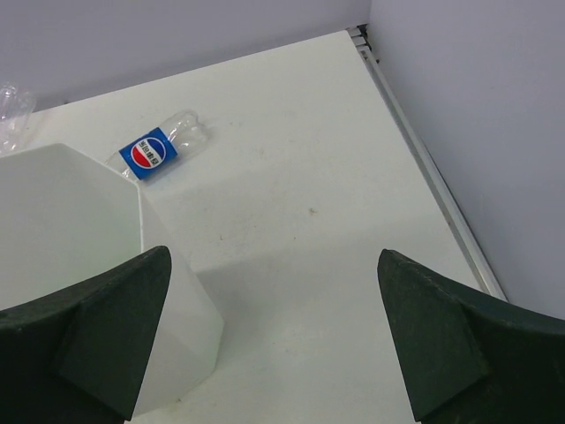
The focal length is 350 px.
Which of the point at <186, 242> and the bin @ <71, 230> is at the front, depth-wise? the bin @ <71, 230>
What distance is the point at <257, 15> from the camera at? 65.3 cm
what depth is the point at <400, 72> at 63.4 cm
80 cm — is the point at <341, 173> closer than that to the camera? yes
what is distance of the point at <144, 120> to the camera 65.6 cm
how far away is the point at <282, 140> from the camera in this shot 60.0 cm
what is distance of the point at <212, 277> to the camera 50.5 cm
